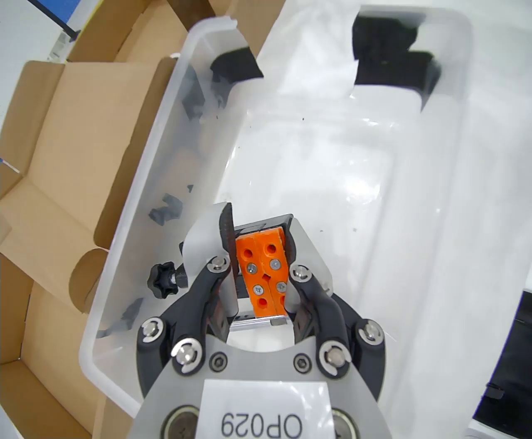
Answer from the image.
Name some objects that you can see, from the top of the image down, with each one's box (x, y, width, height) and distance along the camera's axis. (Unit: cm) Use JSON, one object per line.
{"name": "clear plastic bin", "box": [80, 8, 391, 409], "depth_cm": 19.2}
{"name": "black object", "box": [210, 47, 54, 61], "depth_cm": 19.1}
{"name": "brown cardboard box", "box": [0, 58, 175, 253], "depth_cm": 25.8}
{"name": "black object", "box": [182, 65, 23, 56], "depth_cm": 17.6}
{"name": "black object", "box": [149, 193, 34, 33], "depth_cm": 18.7}
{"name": "black object", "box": [96, 298, 47, 40], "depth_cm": 16.5}

